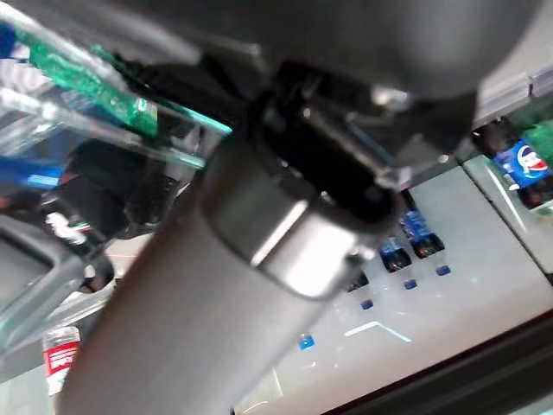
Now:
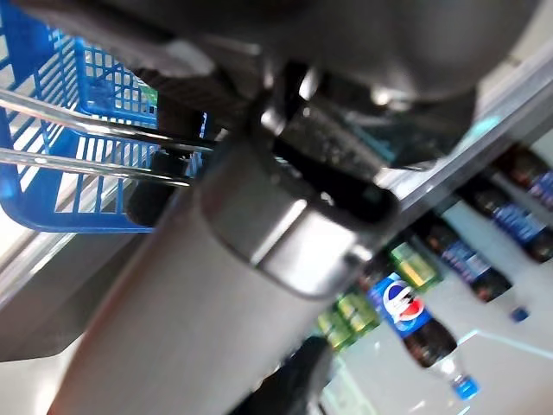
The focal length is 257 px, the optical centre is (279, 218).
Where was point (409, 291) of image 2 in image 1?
hidden
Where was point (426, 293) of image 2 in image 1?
hidden
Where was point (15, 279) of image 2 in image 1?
out of view
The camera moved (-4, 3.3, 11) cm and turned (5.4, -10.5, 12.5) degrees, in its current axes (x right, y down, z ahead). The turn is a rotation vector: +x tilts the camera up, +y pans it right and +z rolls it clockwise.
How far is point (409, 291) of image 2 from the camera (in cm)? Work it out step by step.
Match in image 1: hidden, so can't triangulate
Depth by eye ≈ 35.6 cm
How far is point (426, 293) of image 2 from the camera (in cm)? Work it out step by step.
Match in image 1: hidden, so can't triangulate
Depth by eye ≈ 52.0 cm
